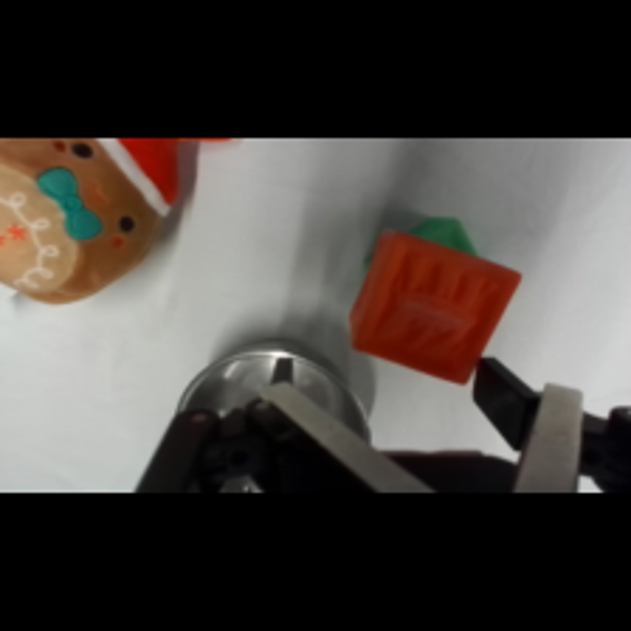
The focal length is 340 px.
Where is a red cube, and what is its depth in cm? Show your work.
Location: (435, 308)
Endpoints: (368, 285), (492, 332)
Size in pixels = √((492 - 368)² + (332 - 285)²) = 133 px
Physical size ≈ 5.8 cm
Distance from the camera = focal length · physical size / size in pixels = 340 · 5.8 / 133 = 14.8 cm
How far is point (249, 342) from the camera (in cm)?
26.3
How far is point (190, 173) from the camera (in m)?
0.230
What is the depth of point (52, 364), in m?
0.277
